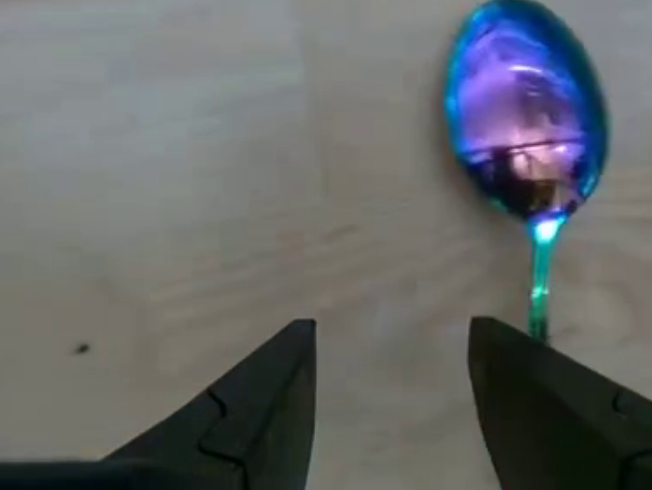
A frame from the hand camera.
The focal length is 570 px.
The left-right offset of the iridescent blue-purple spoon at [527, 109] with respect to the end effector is 0.024 metres right.
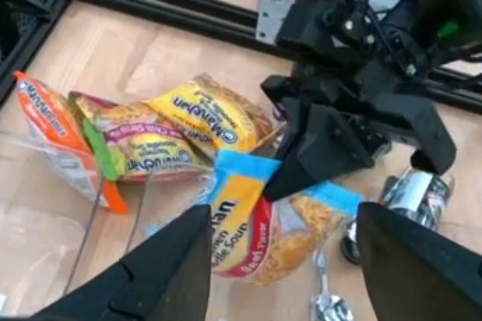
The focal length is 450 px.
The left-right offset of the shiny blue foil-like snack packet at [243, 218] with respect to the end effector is 0.008 metres left.
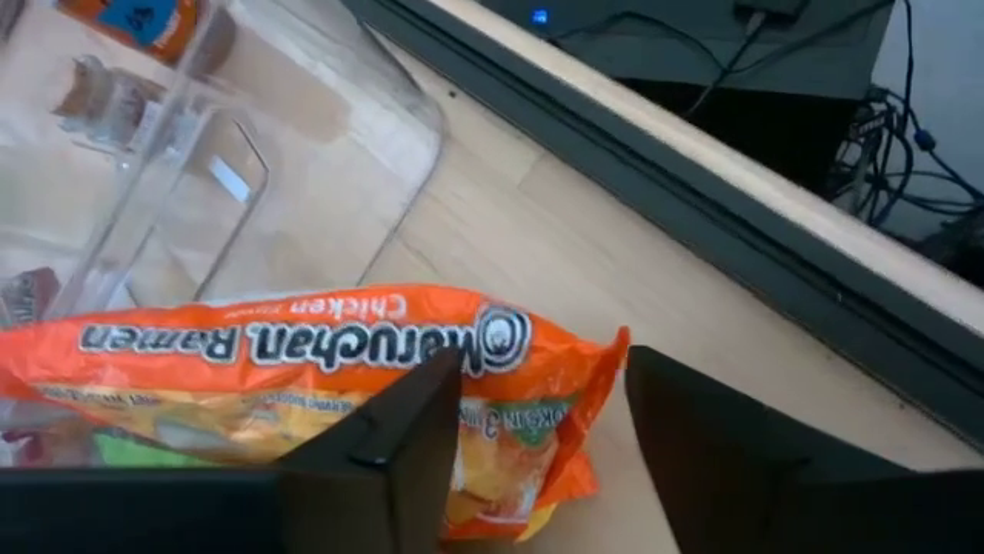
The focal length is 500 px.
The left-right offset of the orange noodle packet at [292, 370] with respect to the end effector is 0.054 metres left.
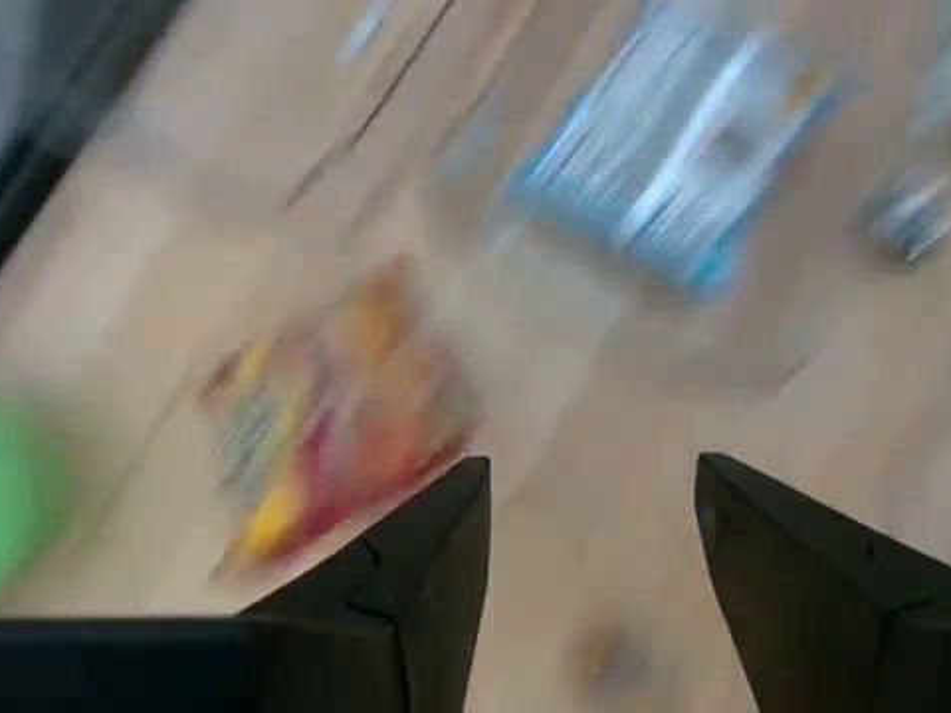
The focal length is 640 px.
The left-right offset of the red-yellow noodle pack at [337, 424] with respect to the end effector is 0.088 metres left.
